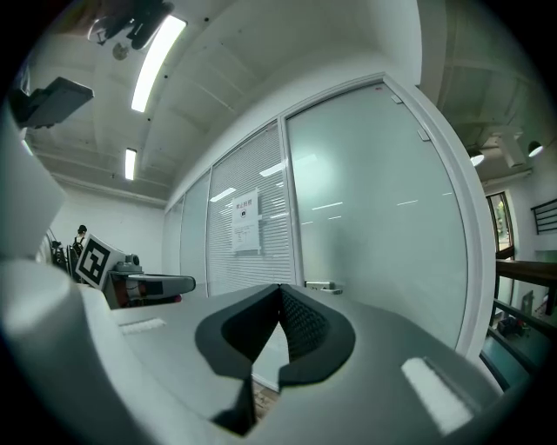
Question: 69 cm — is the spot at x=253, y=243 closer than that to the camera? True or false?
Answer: False

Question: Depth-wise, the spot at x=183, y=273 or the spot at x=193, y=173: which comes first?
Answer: The spot at x=183, y=273

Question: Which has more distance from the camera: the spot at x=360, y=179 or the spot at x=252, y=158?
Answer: The spot at x=252, y=158

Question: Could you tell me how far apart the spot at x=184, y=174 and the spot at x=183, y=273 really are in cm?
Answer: Approximately 210.6 cm

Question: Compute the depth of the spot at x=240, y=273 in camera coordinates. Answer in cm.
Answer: Approximately 97.9 cm

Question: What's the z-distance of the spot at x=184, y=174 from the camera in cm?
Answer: Approximately 249.0 cm

